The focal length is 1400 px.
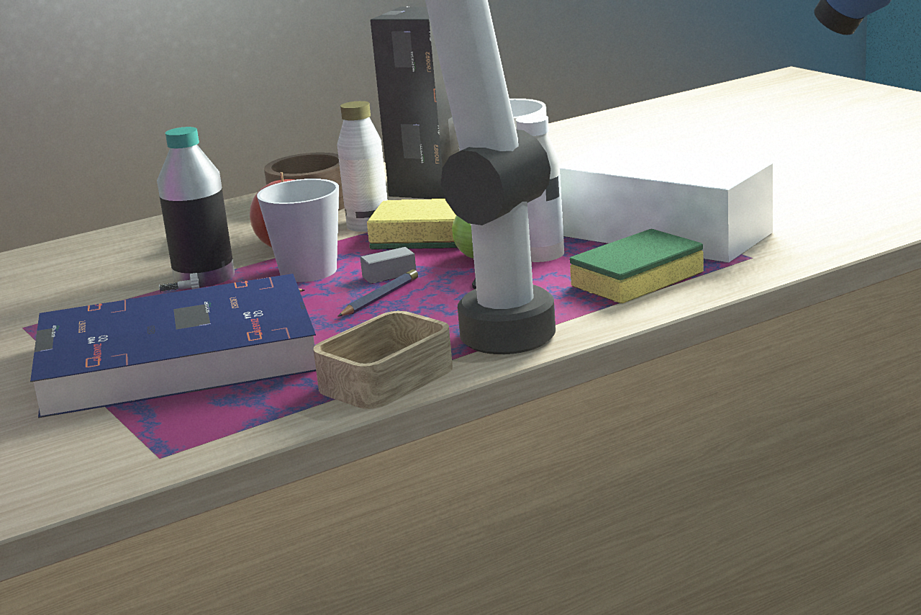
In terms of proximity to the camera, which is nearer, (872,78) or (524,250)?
(524,250)

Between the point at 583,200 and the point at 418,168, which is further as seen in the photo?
the point at 418,168

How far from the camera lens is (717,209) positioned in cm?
128.5

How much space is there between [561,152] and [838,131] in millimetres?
333

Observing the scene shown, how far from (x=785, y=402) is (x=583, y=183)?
168.2 centimetres

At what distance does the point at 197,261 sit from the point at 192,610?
119.3cm

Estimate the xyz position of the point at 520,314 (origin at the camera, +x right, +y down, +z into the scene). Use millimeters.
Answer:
(49, 6, 1132)

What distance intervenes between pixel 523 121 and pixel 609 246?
144 mm

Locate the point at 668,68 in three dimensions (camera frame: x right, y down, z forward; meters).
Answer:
(0.650, -0.747, 4.360)

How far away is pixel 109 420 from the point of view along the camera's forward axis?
42.87 inches

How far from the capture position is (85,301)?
1.343 metres

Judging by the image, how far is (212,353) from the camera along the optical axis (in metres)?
1.119

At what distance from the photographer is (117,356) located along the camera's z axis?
112.2 centimetres

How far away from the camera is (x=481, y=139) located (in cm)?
109.5

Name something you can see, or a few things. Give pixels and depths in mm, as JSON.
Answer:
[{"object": "box", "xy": [411, 104], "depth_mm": 1525}, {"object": "bottle", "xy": [360, 165], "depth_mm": 1444}]

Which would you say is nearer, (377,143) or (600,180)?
(600,180)

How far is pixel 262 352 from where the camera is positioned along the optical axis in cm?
112.9

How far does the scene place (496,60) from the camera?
42.93 inches
